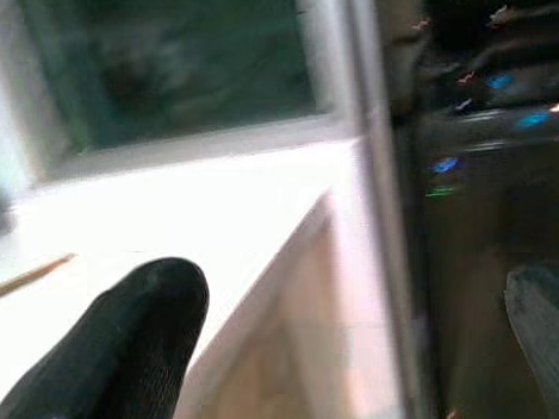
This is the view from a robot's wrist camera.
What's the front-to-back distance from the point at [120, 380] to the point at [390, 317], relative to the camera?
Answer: 681 millimeters
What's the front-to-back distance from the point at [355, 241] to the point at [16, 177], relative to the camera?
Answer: 142 millimeters
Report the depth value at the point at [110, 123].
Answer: 846 millimeters
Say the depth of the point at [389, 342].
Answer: 741 millimeters
